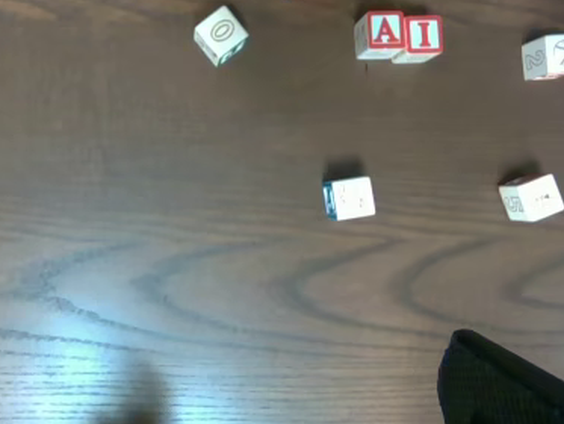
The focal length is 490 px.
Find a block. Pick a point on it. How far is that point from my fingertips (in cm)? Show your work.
Where the fingertips would meet: pixel (205, 353), depth ≈ 9.5 cm
Block: pixel (218, 32), depth ≈ 37.5 cm
Ahead = object depth - fingertip depth = 37.5 - 9.5 = 28.0 cm
Right of the fingertips ≈ 0.7 cm
Down from the fingertips ≈ -14.6 cm
Total distance = √(ahead² + right² + down²) = √(28.0² + 0.7² + (-14.6)²) = 31.6 cm
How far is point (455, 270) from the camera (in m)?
0.411
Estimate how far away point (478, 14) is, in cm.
41.8
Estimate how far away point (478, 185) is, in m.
0.414
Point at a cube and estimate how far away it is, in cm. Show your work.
Position in the image: (531, 194)
Opposite edges: (524, 178), (539, 219)
Size in pixels = √((539 - 524)² + (219 - 178)²) = 44 px
True size ≈ 3.5 cm
Depth = focal length × true size / size in pixels = 490 × 3.5 / 44 = 39.0 cm
